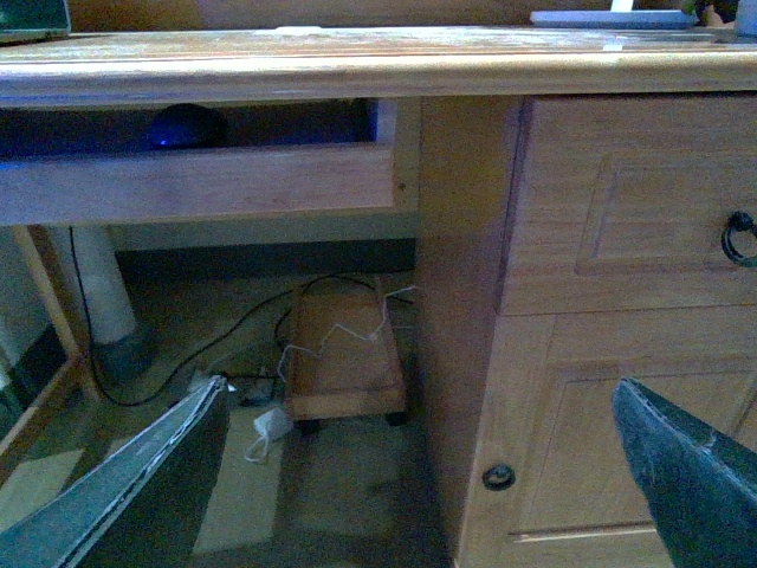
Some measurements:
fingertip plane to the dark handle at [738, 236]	0.31 m.
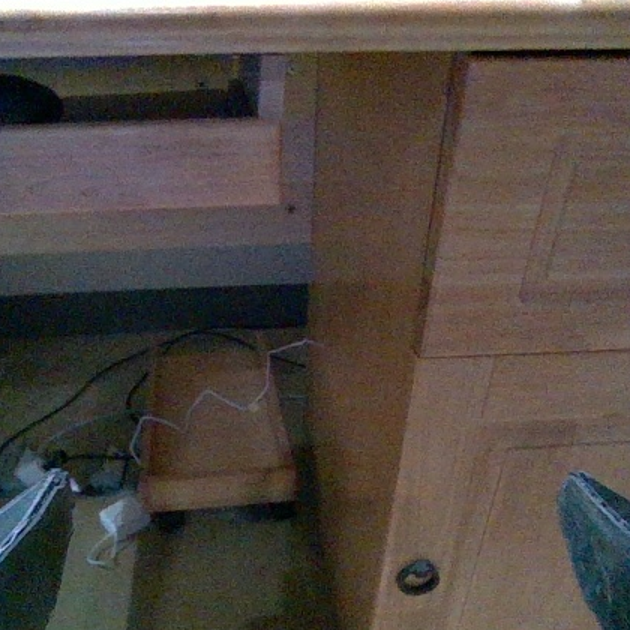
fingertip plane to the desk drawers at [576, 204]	0.30 m.
